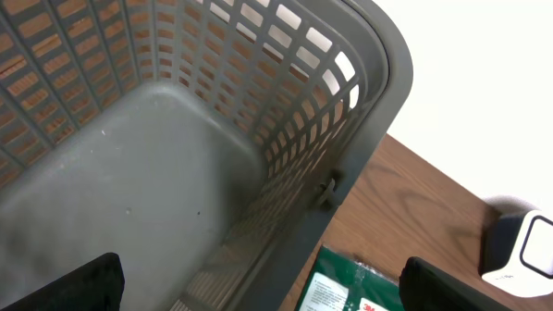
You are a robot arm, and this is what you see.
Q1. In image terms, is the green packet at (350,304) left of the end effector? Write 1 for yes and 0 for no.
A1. 0

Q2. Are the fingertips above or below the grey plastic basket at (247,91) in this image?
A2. Below.

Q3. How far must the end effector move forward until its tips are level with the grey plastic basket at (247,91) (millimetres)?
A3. 313 millimetres.

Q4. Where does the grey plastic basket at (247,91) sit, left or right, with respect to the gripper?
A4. Left.

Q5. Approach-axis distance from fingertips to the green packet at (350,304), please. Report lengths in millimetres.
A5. 209 millimetres.

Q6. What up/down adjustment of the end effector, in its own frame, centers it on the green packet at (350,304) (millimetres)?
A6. Down: 269 millimetres.

